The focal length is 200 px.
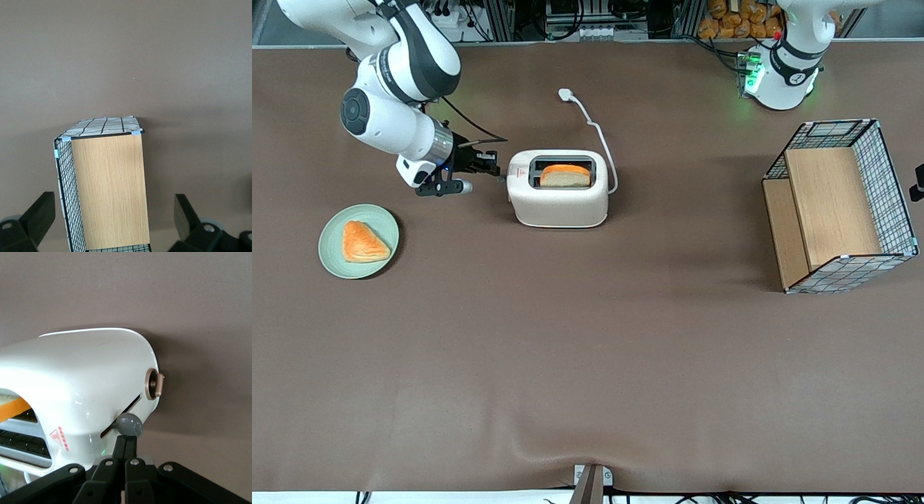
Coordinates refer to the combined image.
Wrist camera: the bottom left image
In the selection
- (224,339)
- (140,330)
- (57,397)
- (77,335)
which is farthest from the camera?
(140,330)

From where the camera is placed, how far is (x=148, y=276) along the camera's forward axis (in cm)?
24.5

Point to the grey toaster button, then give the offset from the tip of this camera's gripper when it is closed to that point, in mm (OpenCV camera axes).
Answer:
[128, 425], offset (-1, -14, 15)

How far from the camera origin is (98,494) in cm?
8.6

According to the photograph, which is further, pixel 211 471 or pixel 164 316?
pixel 211 471

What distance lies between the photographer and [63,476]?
0.343ft

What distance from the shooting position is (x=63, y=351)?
0.195m

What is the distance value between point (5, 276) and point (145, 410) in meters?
0.322

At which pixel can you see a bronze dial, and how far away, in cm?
(154, 383), 24.5 cm

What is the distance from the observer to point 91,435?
0.160 metres

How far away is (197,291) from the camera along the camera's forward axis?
226 millimetres

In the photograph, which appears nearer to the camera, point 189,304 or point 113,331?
point 189,304

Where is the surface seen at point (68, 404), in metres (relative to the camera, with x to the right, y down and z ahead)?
(-0.042, 0.020, 0.153)

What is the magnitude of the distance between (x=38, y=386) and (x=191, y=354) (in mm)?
182

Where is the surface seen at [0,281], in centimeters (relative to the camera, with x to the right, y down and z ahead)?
(-21.1, -16.3, 35.6)

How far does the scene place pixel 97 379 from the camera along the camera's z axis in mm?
171

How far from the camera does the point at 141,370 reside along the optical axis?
0.230 m

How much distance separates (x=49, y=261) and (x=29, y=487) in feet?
1.003

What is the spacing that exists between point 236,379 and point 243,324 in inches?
2.60
